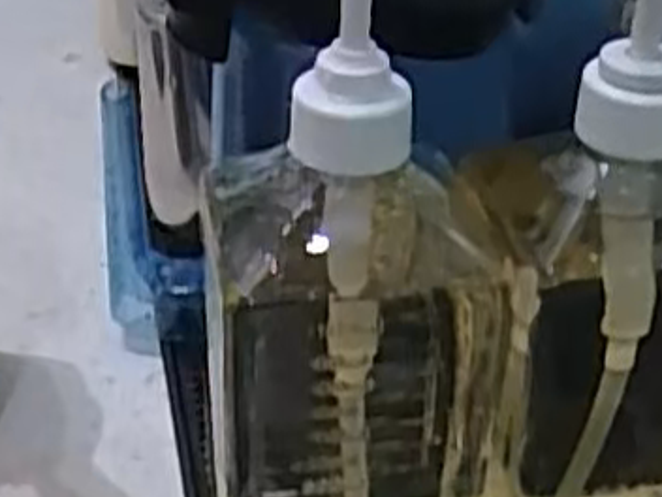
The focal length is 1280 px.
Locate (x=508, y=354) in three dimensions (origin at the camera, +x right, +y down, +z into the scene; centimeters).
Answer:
(6.6, 4.0, 47.3)

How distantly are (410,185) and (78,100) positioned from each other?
459 millimetres

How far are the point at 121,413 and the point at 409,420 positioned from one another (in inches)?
6.34

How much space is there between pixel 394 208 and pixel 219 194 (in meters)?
0.064

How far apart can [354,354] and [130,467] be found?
0.185m

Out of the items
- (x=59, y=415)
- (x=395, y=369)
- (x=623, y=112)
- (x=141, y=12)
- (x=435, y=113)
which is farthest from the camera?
(x=141, y=12)

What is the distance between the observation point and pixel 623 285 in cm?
45.7

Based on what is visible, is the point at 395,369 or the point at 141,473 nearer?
the point at 395,369

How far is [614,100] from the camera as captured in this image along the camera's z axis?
443mm

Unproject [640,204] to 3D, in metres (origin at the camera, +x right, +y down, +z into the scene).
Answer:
(0.111, -0.016, 0.455)

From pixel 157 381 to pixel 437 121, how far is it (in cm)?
18.7

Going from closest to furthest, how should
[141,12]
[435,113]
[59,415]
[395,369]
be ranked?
1. [395,369]
2. [435,113]
3. [59,415]
4. [141,12]

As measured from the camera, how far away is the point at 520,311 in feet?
1.550

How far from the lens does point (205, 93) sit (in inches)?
30.19

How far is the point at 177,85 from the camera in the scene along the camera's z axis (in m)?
0.774

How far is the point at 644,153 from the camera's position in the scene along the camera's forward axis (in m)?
0.459

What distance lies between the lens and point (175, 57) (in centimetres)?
74.3

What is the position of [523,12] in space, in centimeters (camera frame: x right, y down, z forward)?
(7.7, -9.4, 50.5)

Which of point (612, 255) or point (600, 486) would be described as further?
point (600, 486)

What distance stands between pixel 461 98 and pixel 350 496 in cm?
17.7

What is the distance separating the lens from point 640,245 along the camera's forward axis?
455mm

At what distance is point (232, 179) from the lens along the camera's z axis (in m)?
0.466

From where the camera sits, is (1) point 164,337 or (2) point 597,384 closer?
(2) point 597,384
